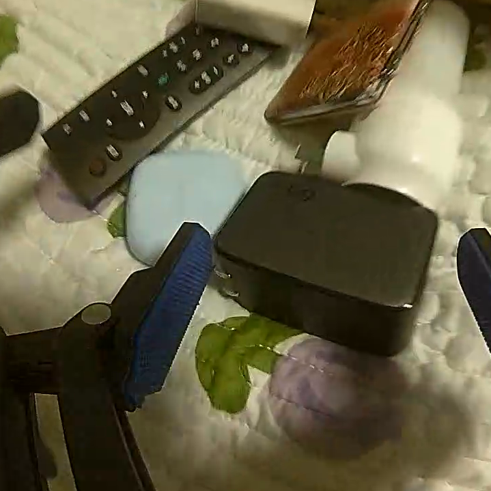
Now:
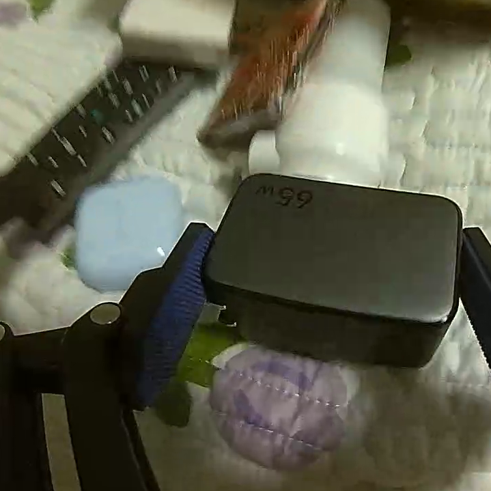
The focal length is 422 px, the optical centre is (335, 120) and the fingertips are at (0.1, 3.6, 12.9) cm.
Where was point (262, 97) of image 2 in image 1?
[353, 88]
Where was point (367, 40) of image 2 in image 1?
[449, 44]
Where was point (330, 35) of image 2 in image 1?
[418, 34]
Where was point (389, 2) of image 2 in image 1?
[467, 9]
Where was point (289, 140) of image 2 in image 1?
[369, 134]
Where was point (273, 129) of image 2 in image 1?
[354, 120]
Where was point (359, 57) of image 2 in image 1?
[440, 60]
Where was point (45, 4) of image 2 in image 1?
out of view
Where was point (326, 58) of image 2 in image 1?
[412, 57]
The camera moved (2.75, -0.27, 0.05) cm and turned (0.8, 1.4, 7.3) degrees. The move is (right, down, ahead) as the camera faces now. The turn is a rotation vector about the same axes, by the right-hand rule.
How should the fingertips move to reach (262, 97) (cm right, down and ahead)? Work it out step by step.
Same point in image 1: (353, 88)
Lens distortion: small
Corrected for the turn = (353, 88) rotated by (-0.8, -1.4, -7.3) degrees = (339, 93)
Shift in x = 339 - 262 = 77 px
Pixels from centre = 339 - 335 = 4 px
Depth = (focal length * move right - pixels from centre * move ahead) / shift = (422 * 2.75 - 4 * 0.05) / 77 = (1160.5 - 0.2) / 77 = 1160.3 / 77 = 15.1 cm
Right of the camera = (x - centre x) * depth / focal length = (262 - 335) * 15.1 / 422 = -2.6 cm
Down from the camera = (y - centre y) * depth / focal length = (97 - 120) * 15.1 / 422 = -0.8 cm
From the fingertips = (right, down, depth) - fingertips = (-2.6, -0.8, 15.1) - (0.1, 3.6, 12.9) = (-2.7, -4.4, 2.2) cm
If I closed now, would that point be between the fingertips? no
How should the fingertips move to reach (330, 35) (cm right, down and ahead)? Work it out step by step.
Same point in image 1: (418, 34)
Lens distortion: small
Corrected for the turn = (418, 34) rotated by (-0.8, -1.4, -7.3) degrees = (396, 31)
Shift in x = 396 - 330 = 66 px
Pixels from centre = 396 - 335 = 61 px
Depth = (focal length * move right - pixels from centre * move ahead) / shift = (422 * 2.75 - 61 * 0.05) / 66 = (1160.5 - 3.05) / 66 = 1157.45 / 66 = 17.5 cm
Right of the camera = (x - centre x) * depth / focal length = (330 - 335) * 17.5 / 422 = -0.2 cm
Down from the camera = (y - centre y) * depth / focal length = (35 - 120) * 17.5 / 422 = -3.5 cm
From the fingertips = (right, down, depth) - fingertips = (-0.2, -3.5, 17.5) - (0.1, 3.6, 12.9) = (-0.3, -7.1, 4.6) cm
If I closed now, would that point be between the fingertips? no
